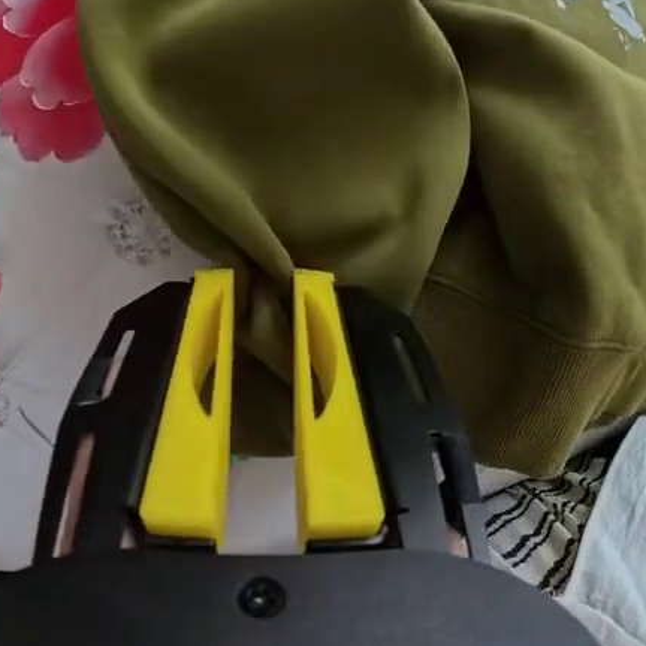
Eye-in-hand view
the point at (x=50, y=141)-the point at (x=165, y=456) closer to camera:
the point at (x=165, y=456)
the point at (x=38, y=293)-the point at (x=237, y=513) closer to camera:
the point at (x=38, y=293)
the point at (x=78, y=278) depth estimate:
168 mm
